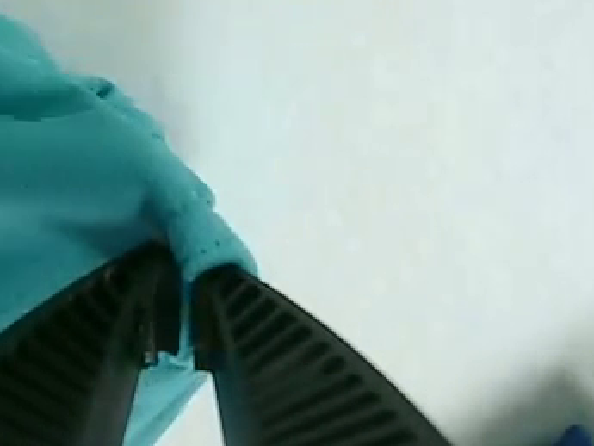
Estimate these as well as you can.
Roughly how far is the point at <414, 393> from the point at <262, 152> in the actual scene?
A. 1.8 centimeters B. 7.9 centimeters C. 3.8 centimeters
B
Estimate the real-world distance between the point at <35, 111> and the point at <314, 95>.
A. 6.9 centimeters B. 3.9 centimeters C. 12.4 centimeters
A
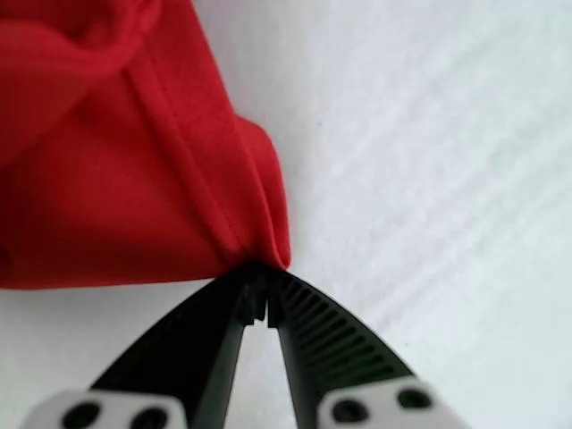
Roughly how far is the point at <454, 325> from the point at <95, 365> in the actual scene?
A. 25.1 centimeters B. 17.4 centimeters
B
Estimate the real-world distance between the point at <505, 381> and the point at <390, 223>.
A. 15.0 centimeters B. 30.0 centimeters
A
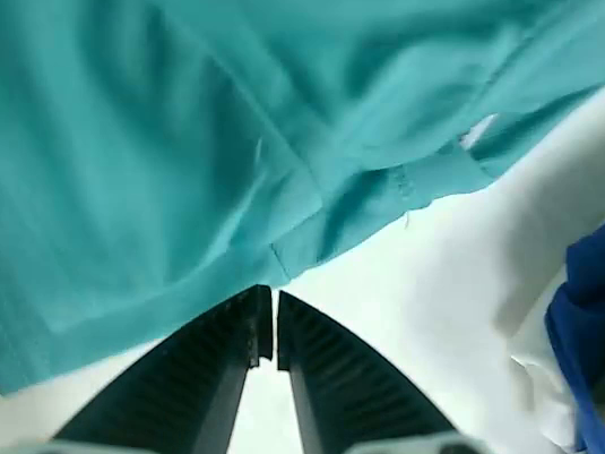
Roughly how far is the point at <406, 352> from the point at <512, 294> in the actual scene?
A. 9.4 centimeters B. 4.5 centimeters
B
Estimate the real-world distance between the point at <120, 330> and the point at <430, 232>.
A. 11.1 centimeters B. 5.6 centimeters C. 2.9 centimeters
A
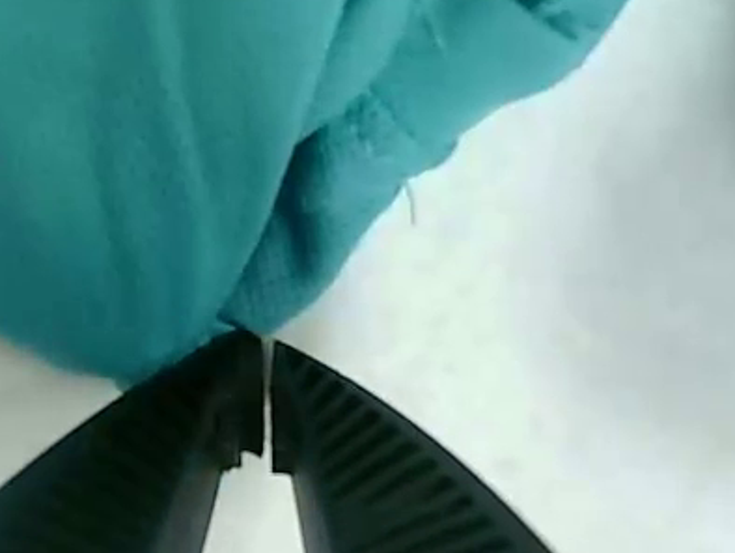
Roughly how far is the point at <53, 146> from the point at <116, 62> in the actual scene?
1.4 centimeters
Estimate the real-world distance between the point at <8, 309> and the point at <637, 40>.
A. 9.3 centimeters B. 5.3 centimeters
A
